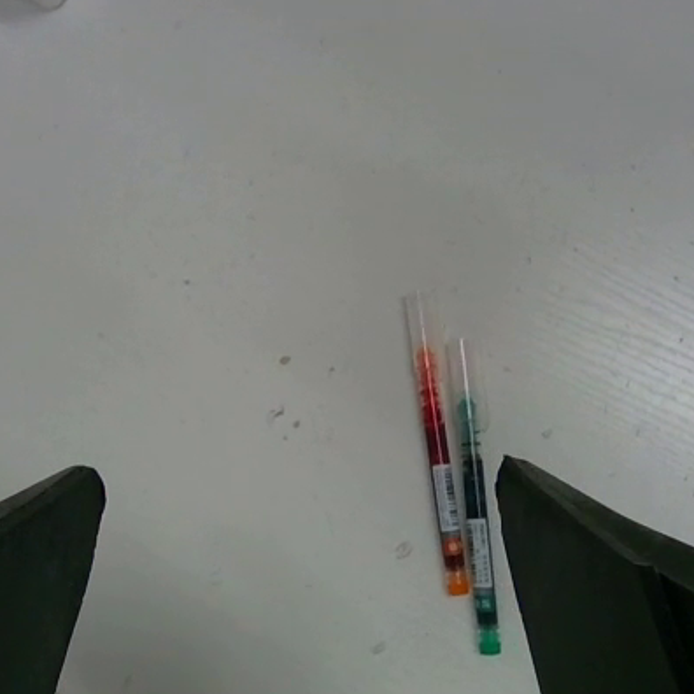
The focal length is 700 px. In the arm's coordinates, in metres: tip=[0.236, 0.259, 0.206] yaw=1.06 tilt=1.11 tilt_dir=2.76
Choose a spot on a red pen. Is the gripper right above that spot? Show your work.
Red pen: pixel (417, 305)
Where the gripper would land: (410, 511)
Error right in the picture ≈ 0.008 m
Error up in the picture ≈ 0.097 m
Picture right, in the arm's axes = (cos(yaw), sin(yaw)) = (cos(1.06), sin(1.06)) = (0.489, 0.872)
Picture up, in the arm's axes = (-sin(yaw), cos(yaw)) = (-0.872, 0.489)
Move = error right · picture right + error up · picture up = 0.008 · (0.489, 0.872) + 0.097 · (-0.872, 0.489) = (-0.081, 0.054) m
New position = tip + move = (0.236, 0.259) + (-0.081, 0.054) = (0.155, 0.313) m
Length of the move = √((-0.081)² + 0.054²) = 0.097 m
Lined up (within 0.02 m)? 0.097 ≥ 0.02, so no
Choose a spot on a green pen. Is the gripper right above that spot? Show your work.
Green pen: pixel (472, 423)
Where the gripper would land: (410, 511)
Error right in the picture ≈ 0.030 m
Error up in the picture ≈ 0.039 m
Picture right, in the arm's axes = (cos(yaw), sin(yaw)) = (cos(1.06), sin(1.06)) = (0.489, 0.872)
Picture up, in the arm's axes = (-sin(yaw), cos(yaw)) = (-0.872, 0.489)
Move = error right · picture right + error up · picture up = 0.030 · (0.489, 0.872) + 0.039 · (-0.872, 0.489) = (-0.019, 0.045) m
New position = tip + move = (0.236, 0.259) + (-0.019, 0.045) = (0.217, 0.304) m
Length of the move = √((-0.019)² + 0.045²) = 0.049 m
Lined up (within 0.02 m)? 0.049 ≥ 0.02, so no
